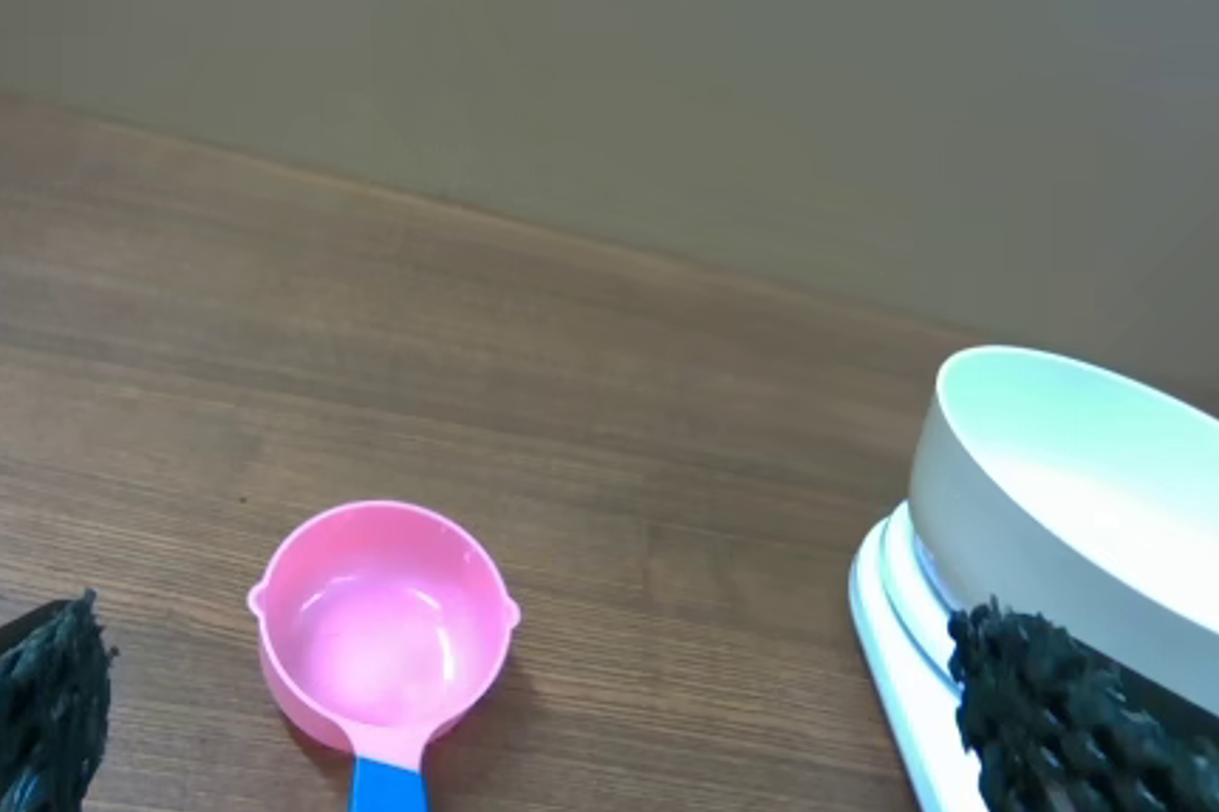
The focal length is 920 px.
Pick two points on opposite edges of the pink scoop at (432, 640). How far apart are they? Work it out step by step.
True size ≈ 7.1 cm
Opposite edges: (290, 717), (510, 599)
Size in the image = √((510 - 290)² + (717 - 599)²) = 250 px
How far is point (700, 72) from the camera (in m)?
0.576
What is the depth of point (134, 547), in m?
0.308
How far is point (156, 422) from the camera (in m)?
0.363
